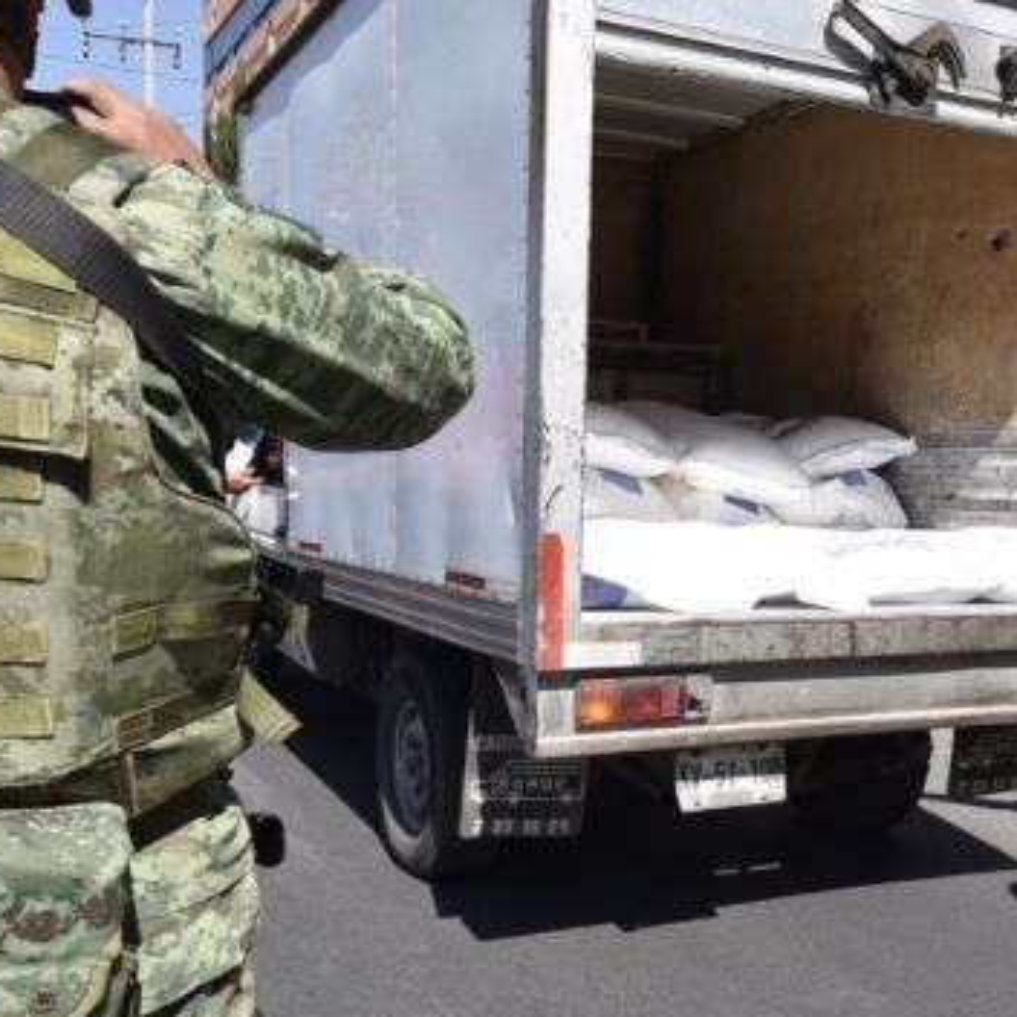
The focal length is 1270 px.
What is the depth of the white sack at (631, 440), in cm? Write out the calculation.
Endpoints: (586, 435), (678, 456)
Real size ≈ 31.8 cm
Apparent size = √((678 − 586)² + (456 − 435)²) = 94 px
Distance = focal length × real size ÷ apparent size = 1270 × 31.8 ÷ 94 = 429.6 cm
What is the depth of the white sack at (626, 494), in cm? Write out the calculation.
Endpoints: (584, 514), (683, 517)
Real size ≈ 31.6 cm
Apparent size = √((683 − 584)² + (517 − 514)²) = 99 px
Distance = focal length × real size ÷ apparent size = 1270 × 31.6 ÷ 99 = 405.4 cm
